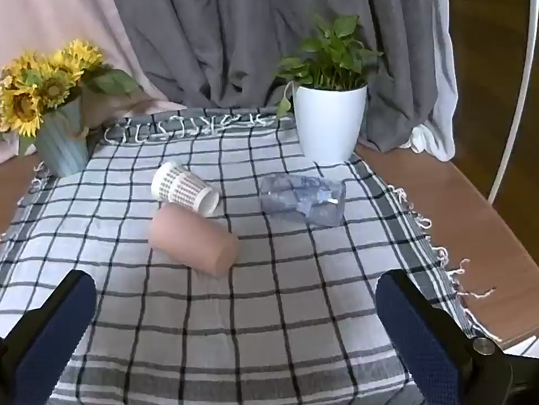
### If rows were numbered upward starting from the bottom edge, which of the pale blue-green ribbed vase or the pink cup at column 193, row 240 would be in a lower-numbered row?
The pink cup.

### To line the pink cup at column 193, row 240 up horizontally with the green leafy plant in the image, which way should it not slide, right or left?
Left.

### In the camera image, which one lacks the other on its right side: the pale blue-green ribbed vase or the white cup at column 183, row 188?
The white cup.

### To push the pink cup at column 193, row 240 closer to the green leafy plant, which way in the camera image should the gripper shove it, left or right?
Right.

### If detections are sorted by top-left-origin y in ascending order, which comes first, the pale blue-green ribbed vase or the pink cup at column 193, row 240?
The pale blue-green ribbed vase.

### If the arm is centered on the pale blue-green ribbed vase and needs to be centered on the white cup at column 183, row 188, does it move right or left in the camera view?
Right.

